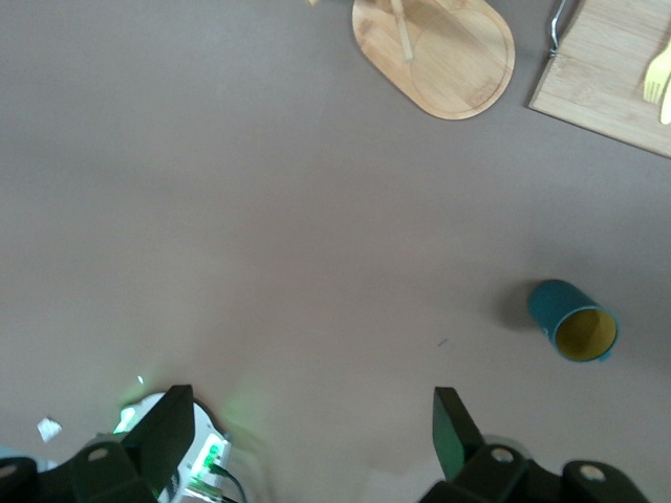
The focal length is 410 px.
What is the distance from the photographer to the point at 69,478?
0.098 metres

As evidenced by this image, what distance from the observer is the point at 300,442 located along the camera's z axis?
723 mm

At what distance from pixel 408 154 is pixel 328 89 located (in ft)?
0.448

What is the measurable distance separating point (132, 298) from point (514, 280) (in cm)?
59.6

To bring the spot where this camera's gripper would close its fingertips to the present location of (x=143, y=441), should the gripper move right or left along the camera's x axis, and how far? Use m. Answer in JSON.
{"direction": "left", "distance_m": 0.045}

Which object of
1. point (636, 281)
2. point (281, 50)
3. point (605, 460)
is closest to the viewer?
point (281, 50)

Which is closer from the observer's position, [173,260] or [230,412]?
[173,260]

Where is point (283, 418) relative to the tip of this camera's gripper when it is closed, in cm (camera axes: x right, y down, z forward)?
(-8.6, 22.2, 54.4)

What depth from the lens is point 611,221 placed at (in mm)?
566

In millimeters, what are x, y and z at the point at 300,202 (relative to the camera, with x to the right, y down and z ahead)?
(-55, -76, 585)

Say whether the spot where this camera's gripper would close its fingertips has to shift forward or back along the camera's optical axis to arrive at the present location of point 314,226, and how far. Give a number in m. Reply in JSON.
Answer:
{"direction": "forward", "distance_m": 0.431}

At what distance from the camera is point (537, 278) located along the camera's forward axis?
0.599m

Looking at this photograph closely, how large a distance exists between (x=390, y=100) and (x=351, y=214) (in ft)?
0.532

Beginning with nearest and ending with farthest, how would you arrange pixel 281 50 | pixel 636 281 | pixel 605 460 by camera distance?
pixel 281 50 < pixel 636 281 < pixel 605 460

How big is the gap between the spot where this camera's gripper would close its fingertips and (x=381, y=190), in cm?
44.2

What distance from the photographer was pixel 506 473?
9.8 cm

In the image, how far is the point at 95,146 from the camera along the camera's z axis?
57.7cm

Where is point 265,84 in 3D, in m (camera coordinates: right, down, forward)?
(-0.097, -0.228, 0.537)

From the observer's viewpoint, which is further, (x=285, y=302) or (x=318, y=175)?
(x=285, y=302)

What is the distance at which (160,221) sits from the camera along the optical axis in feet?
1.991

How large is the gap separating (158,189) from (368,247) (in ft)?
1.045

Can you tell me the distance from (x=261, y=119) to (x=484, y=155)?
12.08 inches

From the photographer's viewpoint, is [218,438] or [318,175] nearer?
[318,175]

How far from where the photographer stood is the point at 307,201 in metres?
0.584

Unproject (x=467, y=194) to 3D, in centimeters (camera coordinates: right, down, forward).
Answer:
(17.9, -8.6, 56.6)

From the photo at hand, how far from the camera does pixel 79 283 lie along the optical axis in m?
0.649

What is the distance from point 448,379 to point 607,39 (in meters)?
0.515
